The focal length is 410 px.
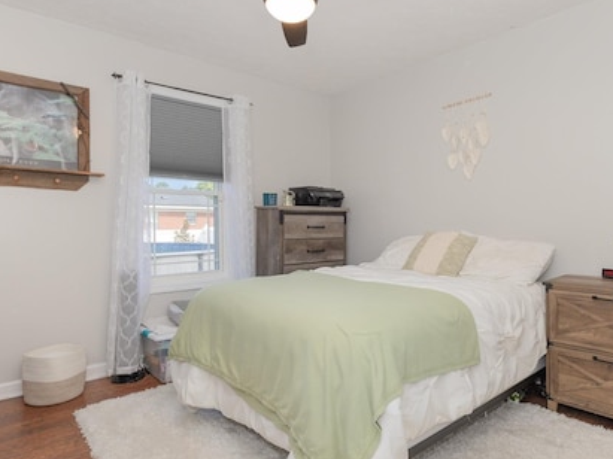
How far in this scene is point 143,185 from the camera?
133 inches

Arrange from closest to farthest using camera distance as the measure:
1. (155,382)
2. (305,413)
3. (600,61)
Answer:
(305,413)
(600,61)
(155,382)

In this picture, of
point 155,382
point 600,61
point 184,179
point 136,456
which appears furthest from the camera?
point 184,179

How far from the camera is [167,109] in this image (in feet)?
11.9

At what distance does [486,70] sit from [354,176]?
1694 mm

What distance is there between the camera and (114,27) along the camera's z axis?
321 cm

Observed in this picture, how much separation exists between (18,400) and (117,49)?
8.75 ft

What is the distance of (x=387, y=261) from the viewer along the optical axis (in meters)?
3.47

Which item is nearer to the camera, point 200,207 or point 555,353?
point 555,353

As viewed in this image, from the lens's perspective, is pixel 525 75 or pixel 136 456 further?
pixel 525 75

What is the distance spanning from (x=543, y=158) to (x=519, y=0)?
1089mm

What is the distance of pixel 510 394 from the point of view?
7.94 feet

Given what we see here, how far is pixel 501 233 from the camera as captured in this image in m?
3.16

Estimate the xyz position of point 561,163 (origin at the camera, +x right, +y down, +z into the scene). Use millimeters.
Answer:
(1824, -472, 2810)

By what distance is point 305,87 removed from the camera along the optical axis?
14.6 feet

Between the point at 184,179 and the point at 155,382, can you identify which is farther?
the point at 184,179

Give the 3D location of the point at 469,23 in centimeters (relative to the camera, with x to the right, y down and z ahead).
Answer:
(122, -153, 297)

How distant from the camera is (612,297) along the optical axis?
2.17m

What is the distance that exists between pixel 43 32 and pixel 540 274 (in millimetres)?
3927

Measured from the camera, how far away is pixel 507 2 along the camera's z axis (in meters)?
2.68

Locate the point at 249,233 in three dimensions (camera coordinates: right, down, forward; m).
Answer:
(-0.52, 0.04, 3.91)

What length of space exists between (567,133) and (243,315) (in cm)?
252

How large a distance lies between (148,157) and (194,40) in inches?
40.1
